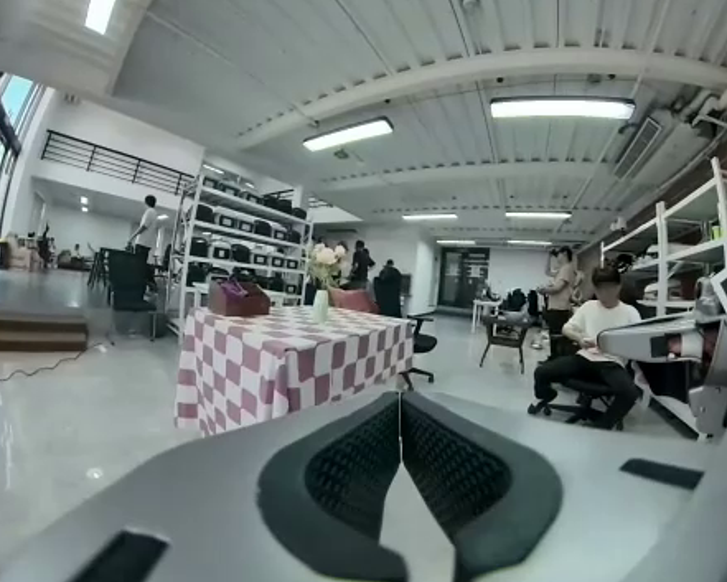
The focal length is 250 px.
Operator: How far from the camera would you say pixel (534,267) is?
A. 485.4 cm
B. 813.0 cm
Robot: A
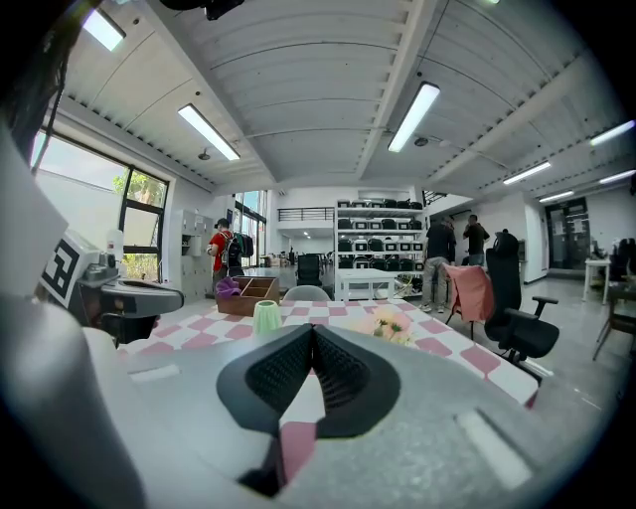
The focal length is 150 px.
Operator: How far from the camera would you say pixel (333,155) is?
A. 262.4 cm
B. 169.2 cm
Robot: A
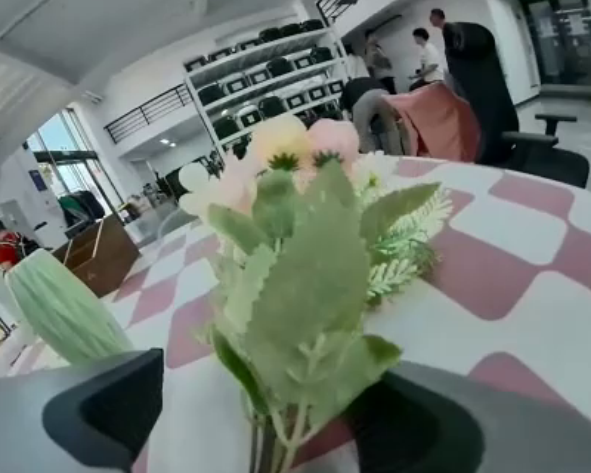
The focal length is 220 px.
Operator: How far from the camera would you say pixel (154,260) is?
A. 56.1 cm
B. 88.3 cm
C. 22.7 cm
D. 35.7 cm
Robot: D
